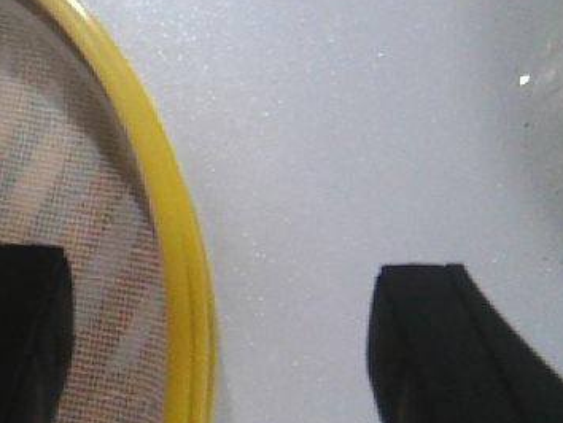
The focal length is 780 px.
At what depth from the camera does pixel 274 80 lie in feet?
0.747

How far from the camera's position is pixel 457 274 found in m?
0.113

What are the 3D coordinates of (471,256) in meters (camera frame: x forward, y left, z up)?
(0.223, -0.052, -0.012)

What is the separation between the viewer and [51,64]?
0.185 metres

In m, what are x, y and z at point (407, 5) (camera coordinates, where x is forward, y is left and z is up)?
(0.235, -0.038, 0.062)

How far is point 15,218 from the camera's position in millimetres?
190

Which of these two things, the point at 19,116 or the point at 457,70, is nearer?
the point at 19,116

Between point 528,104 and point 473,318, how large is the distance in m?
0.146

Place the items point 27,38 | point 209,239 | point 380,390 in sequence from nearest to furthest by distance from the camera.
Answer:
point 380,390
point 27,38
point 209,239

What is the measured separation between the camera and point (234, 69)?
22.7cm

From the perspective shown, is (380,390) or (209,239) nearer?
(380,390)

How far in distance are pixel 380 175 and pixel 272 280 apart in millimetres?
43

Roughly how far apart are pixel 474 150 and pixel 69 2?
0.125m

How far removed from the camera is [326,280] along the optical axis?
0.719 ft

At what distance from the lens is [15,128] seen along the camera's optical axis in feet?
0.628

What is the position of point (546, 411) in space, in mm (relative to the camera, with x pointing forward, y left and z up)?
(84, -27, -20)

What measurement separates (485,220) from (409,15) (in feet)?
0.212

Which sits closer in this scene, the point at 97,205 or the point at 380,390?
the point at 380,390

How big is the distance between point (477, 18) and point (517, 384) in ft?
0.554

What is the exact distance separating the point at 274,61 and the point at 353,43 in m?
0.025

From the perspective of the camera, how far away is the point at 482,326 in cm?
10.0

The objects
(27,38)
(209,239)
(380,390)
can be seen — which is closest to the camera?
(380,390)

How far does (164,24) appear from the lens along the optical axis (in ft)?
0.748
